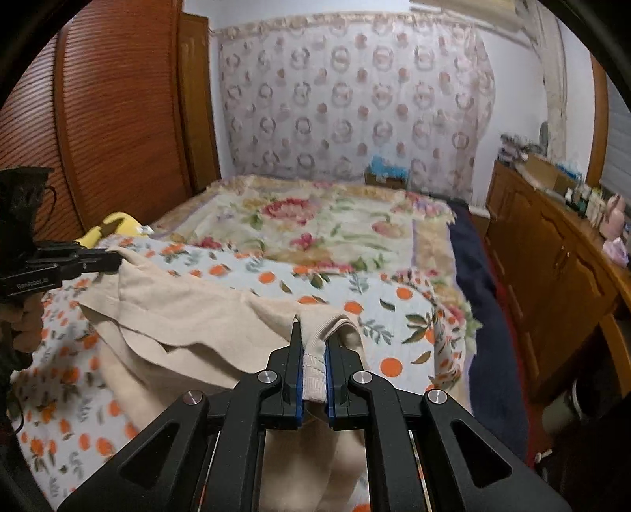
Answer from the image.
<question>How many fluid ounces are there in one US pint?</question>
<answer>There are 16 US fluid ounces in one US pint.</answer>
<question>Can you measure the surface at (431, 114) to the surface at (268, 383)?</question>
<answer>Approximately 77.8 inches.</answer>
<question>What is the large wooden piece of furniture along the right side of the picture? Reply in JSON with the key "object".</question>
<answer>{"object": "cabinet"}</answer>
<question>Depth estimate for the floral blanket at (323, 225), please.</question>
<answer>36.7 inches from the camera.</answer>
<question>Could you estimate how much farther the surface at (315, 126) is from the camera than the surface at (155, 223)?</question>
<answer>32.4 inches farther.</answer>
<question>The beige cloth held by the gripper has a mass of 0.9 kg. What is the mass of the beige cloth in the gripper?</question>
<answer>The beige cloth has a mass of 0.9 kg.</answer>
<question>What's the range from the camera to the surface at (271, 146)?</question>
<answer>75.1 inches from the camera.</answer>
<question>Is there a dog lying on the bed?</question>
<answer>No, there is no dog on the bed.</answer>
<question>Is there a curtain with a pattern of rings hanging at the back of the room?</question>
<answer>Yes, there is.</answer>
